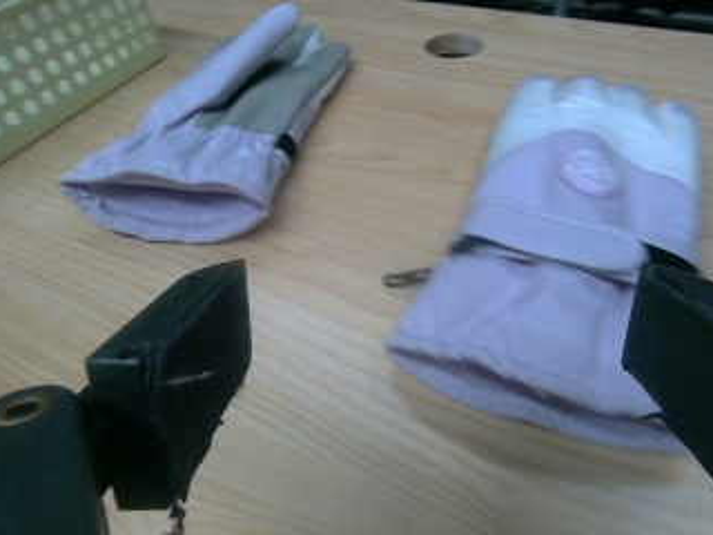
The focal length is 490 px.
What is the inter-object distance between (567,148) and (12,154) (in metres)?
0.358

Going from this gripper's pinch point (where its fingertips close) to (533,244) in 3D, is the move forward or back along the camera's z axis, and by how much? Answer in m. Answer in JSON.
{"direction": "forward", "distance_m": 0.075}

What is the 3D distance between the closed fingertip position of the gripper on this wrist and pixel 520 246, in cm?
9.1

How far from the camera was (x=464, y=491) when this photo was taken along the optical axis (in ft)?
0.553

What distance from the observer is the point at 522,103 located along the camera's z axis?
27.7 centimetres

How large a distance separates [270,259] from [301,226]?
2.8 cm

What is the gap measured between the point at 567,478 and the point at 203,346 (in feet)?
0.482

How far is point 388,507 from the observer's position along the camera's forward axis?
0.169 m

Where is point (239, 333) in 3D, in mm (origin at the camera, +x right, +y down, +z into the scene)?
(-21, 12, 90)

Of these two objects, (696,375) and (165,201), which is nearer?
(696,375)

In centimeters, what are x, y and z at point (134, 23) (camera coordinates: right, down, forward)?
(-17.8, -19.7, 40.1)

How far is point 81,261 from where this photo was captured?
27.0cm

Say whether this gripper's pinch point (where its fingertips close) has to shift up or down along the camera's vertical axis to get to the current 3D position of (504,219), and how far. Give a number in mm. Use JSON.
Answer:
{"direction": "up", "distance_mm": 27}

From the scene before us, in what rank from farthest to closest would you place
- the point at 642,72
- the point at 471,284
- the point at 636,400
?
the point at 642,72 > the point at 471,284 > the point at 636,400

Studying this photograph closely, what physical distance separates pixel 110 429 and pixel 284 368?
0.147 m

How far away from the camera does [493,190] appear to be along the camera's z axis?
22.3 centimetres

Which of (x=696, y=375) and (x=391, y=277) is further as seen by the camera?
(x=391, y=277)

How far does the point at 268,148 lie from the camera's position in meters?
0.278

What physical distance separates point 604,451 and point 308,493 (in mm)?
109

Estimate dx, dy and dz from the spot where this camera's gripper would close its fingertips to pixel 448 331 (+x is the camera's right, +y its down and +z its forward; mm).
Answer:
(18, 17, 65)

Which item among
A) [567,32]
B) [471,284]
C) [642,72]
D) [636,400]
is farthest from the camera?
[567,32]

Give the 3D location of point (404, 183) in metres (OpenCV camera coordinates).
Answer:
(0.029, -0.050, 0.286)

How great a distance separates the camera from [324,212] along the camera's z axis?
0.905 feet

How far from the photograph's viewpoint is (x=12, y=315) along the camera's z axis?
0.819ft

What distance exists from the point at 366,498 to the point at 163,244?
6.94 inches

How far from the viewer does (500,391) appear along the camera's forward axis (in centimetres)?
18.0
